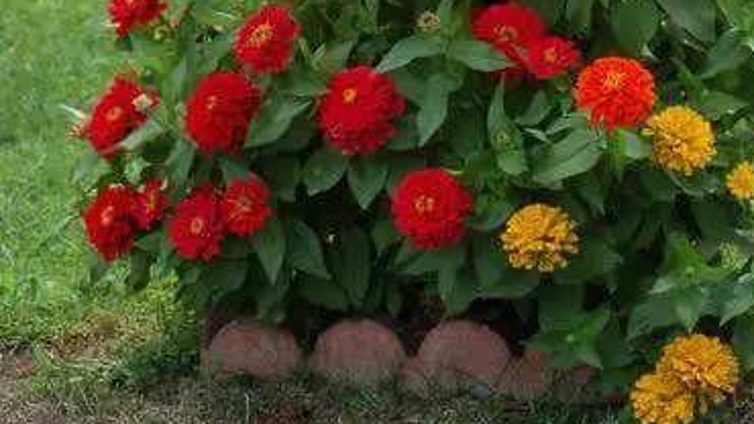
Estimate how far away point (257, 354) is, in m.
5.522
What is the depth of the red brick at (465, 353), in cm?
538.8
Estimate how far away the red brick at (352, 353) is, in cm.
545.7
